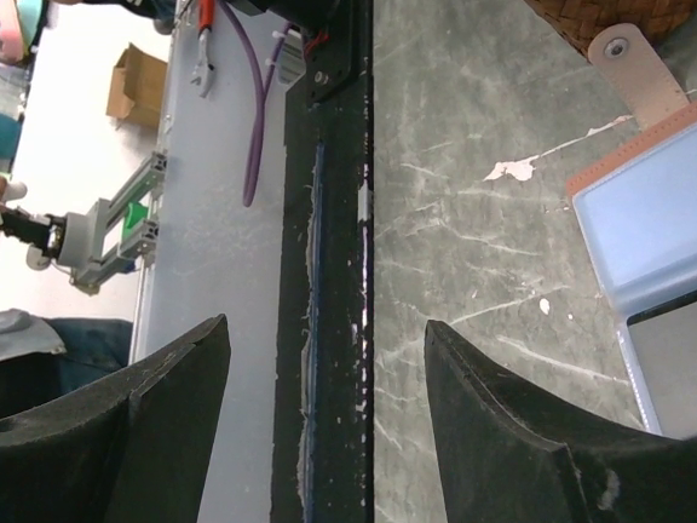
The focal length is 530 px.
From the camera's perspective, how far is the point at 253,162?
1.869 ft

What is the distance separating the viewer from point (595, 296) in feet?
0.82

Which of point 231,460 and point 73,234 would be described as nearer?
point 231,460

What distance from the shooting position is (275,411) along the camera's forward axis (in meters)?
0.45

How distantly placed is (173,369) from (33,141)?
279.6cm

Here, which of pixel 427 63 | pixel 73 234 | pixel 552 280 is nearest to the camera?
pixel 552 280

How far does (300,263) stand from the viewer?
0.46 metres

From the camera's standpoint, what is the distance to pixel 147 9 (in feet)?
4.64

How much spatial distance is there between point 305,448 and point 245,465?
0.330 feet

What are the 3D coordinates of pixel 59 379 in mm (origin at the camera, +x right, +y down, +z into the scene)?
(-552, 226, 990)

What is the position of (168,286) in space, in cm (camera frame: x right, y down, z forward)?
(-25.2, 3.5, 73.2)

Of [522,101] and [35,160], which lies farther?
[35,160]

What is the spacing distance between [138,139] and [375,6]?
2.51 meters

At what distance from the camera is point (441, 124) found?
36.3cm

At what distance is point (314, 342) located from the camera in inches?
16.65

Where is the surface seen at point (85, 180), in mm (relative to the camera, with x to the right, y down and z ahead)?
(-1264, -385, 2496)

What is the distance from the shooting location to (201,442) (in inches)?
4.76

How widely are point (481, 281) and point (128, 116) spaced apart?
8.600 ft

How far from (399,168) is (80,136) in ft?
8.52

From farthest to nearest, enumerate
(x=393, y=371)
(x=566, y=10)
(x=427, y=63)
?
(x=427, y=63), (x=393, y=371), (x=566, y=10)

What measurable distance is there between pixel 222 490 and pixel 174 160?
0.53 metres

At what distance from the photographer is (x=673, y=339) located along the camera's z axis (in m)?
0.20

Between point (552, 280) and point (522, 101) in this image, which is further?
point (522, 101)
